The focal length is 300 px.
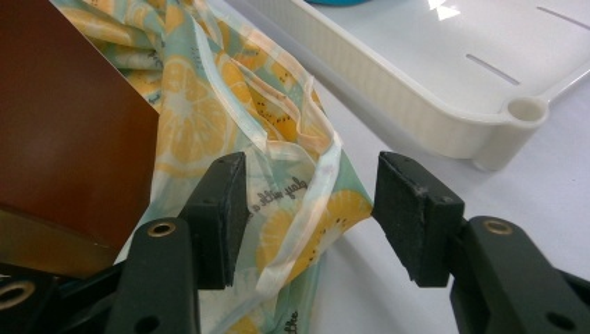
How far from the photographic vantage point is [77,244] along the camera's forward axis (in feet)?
0.270

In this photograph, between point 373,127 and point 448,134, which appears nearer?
point 448,134

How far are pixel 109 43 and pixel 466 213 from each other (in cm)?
26.3

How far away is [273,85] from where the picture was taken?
6.58 inches

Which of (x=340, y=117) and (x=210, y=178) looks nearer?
(x=210, y=178)

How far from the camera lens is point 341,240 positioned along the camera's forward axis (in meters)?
0.147

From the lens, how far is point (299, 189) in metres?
0.122

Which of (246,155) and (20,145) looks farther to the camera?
(246,155)

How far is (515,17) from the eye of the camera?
198 mm

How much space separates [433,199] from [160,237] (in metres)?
0.062

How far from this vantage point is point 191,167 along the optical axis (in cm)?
9.8

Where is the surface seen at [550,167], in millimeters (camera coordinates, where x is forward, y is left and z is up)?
(146, -125, 0)

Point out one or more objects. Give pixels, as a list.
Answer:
- lemon-print cloth (278, 139)

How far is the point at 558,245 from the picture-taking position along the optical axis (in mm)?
128

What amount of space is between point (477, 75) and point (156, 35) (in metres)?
0.191

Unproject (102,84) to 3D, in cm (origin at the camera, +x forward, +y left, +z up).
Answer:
(9.0, 5.8, 2.5)

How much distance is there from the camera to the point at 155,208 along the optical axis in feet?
0.265

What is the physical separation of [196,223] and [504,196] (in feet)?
0.470
